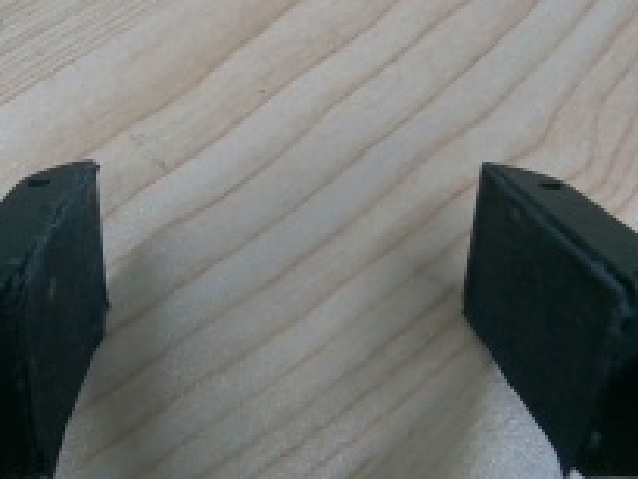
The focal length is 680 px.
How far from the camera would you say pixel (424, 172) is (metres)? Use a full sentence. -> Looking through the camera, pixel (424, 172) is about 0.12 metres away.
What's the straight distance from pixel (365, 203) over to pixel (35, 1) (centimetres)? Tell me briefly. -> Straight-line distance, pixel (365, 203) to pixel (35, 1): 8 centimetres.
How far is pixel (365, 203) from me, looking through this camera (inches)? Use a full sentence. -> Pixel (365, 203) sits 5 inches from the camera.
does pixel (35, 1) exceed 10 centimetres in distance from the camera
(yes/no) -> yes
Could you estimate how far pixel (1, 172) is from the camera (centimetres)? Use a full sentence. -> The distance between the lens and pixel (1, 172) is 11 centimetres.
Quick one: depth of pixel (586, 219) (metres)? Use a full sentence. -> The distance between the lens and pixel (586, 219) is 0.08 metres.
